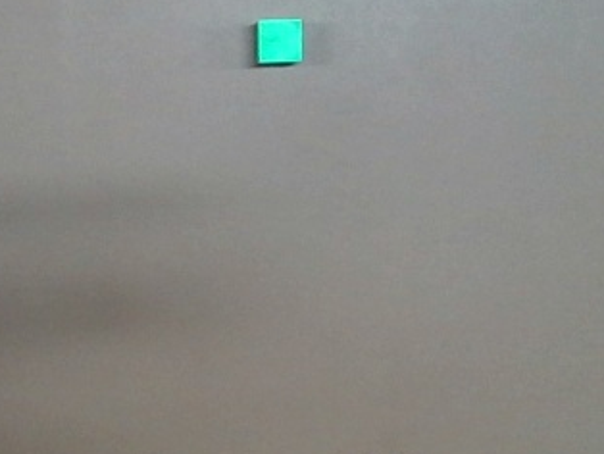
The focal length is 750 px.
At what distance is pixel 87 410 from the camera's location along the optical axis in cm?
70.1

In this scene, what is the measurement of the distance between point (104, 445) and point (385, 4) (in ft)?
1.592

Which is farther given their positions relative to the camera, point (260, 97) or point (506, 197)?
point (506, 197)

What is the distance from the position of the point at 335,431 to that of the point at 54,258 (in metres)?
0.315

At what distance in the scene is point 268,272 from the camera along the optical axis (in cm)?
69.0

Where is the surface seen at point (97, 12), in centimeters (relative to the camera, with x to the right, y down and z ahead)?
(-17.7, -18.6, 62.1)

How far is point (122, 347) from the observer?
2.264 feet

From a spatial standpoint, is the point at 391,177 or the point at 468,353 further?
the point at 468,353

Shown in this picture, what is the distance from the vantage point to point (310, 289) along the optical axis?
69.8 centimetres

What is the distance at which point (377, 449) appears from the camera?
29.18 inches

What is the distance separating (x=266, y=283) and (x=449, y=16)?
0.284 metres

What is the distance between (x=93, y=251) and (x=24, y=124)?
0.131m

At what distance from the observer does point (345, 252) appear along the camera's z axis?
69.4 centimetres

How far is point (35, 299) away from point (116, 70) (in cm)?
22.6

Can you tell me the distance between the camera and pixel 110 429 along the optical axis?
27.85 inches

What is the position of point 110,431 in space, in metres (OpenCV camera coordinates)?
(-0.186, 0.199, 0.708)

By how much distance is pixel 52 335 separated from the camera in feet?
2.232

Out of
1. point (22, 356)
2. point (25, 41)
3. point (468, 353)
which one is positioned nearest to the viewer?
point (25, 41)

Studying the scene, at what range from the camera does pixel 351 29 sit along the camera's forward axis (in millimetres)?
650

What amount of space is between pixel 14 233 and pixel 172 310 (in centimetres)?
16.2

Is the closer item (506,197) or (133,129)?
(133,129)

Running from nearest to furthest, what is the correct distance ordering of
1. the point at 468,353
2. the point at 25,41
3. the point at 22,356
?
1. the point at 25,41
2. the point at 22,356
3. the point at 468,353

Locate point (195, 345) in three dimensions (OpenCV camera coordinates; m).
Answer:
(-0.102, 0.111, 0.698)
